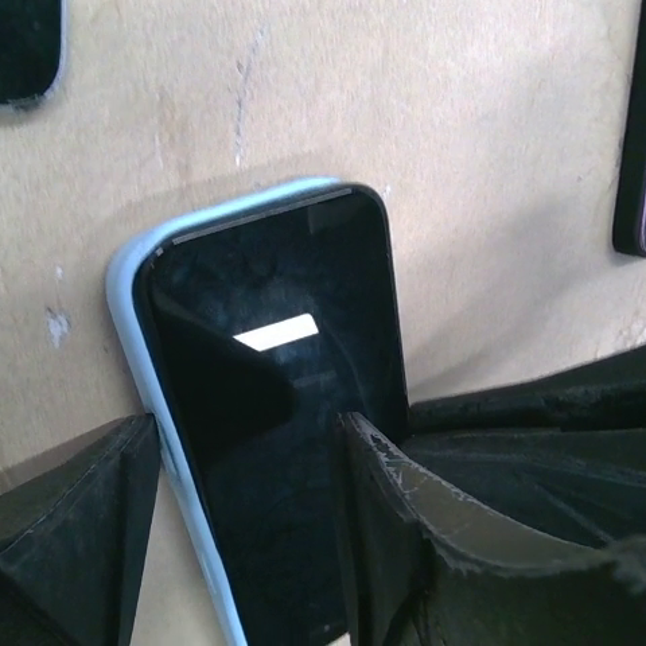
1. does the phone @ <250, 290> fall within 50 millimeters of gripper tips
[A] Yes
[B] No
A
